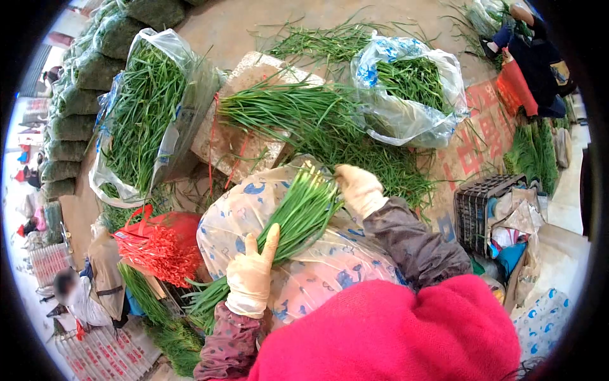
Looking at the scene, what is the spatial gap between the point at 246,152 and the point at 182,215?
0.602 metres

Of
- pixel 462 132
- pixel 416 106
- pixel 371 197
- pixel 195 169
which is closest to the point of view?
pixel 371 197

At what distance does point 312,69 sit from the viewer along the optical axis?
79.9 centimetres

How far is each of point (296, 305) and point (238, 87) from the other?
0.652m

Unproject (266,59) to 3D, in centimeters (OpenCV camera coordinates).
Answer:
(-11.2, -46.0, 55.3)

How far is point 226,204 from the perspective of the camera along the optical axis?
0.435 meters

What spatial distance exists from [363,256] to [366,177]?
0.498ft

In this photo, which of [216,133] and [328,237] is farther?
[216,133]

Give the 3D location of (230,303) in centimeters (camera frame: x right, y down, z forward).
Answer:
(-11.5, 18.6, 27.5)

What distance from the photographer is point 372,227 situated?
34.7cm

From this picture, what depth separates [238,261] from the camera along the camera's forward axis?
308mm

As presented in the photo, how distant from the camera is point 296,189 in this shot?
1.321 feet

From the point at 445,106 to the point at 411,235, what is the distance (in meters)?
0.643

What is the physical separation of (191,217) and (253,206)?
27.19 inches

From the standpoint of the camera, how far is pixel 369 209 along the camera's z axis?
0.356m

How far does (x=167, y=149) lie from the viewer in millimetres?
438

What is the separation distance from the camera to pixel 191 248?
596mm

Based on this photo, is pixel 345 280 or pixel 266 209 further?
pixel 266 209

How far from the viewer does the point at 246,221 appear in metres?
0.418

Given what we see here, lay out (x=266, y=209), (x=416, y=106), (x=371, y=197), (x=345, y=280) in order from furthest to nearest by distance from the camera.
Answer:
(x=416, y=106)
(x=266, y=209)
(x=371, y=197)
(x=345, y=280)

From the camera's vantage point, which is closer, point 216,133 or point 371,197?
point 371,197

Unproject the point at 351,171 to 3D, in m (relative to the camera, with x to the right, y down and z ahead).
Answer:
(0.104, -0.042, 0.379)

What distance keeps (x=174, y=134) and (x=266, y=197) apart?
0.314m
